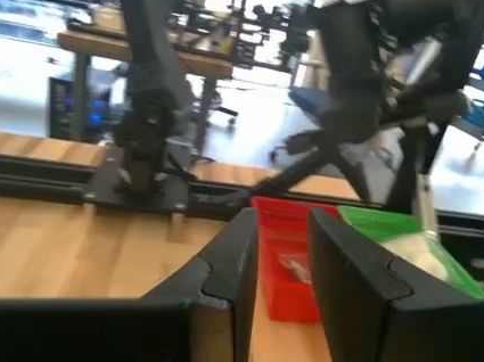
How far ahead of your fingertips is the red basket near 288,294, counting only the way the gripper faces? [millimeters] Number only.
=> 179
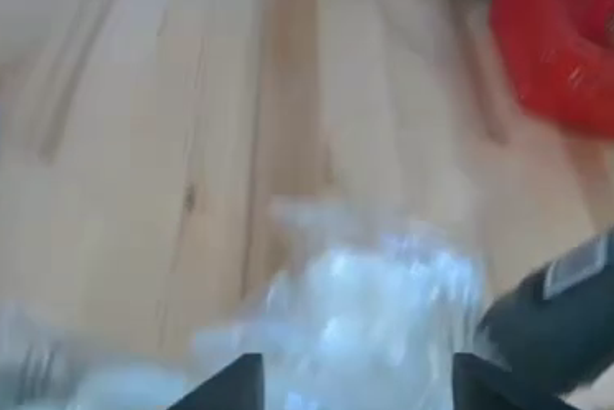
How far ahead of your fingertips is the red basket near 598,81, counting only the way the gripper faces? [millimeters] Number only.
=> 276
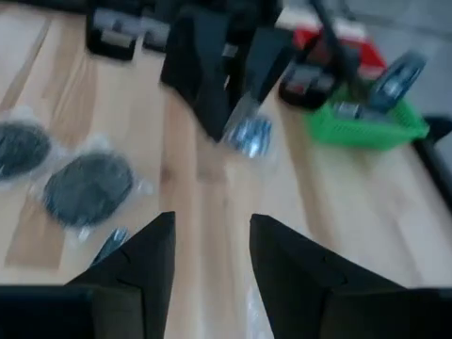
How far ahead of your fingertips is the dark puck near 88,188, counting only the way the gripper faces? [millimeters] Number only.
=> 189
